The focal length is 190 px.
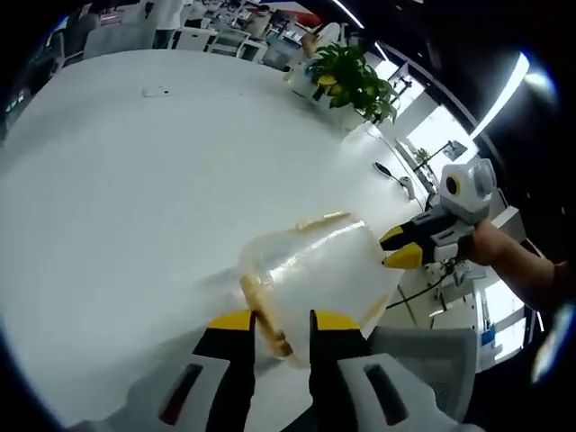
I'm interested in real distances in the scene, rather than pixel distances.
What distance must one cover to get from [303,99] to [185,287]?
827 mm

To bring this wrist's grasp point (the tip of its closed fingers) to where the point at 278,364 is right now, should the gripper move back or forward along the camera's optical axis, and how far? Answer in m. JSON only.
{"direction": "forward", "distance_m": 0.033}

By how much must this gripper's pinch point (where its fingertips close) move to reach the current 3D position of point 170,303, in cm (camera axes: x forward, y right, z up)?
(1.5, -10.2, -2.3)

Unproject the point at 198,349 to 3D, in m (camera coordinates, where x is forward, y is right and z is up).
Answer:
(0.063, -0.038, -0.055)

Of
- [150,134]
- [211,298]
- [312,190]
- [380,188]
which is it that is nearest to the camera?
[211,298]

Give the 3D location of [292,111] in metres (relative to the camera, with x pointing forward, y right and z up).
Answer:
(0.531, 0.021, 0.355)

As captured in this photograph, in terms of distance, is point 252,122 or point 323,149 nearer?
point 252,122

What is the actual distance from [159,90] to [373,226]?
58.6cm

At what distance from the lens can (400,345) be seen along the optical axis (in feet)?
0.65

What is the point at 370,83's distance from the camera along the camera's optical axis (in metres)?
0.47

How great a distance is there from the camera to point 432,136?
3.37m

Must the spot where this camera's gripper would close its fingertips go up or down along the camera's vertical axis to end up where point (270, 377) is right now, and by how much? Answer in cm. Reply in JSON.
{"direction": "down", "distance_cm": 10.5}

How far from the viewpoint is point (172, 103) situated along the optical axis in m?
0.28

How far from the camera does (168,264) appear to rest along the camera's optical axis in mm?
158

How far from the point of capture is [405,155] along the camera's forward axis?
102.79 inches

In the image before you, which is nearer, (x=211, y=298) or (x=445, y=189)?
(x=211, y=298)

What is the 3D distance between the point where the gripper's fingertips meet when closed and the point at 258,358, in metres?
0.09

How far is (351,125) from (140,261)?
0.72 metres

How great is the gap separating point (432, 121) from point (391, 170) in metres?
4.67

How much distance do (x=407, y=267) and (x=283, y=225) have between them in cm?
16.9

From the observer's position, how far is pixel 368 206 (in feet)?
1.42

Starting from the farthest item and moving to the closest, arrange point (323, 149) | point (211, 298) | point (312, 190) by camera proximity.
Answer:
point (323, 149) → point (312, 190) → point (211, 298)

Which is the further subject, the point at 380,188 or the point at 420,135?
the point at 420,135

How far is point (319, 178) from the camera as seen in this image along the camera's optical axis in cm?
37.8

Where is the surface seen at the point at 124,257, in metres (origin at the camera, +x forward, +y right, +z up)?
(0.133, -0.155, -0.034)

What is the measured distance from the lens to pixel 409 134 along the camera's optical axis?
3806mm

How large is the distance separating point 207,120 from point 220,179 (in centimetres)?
15.7
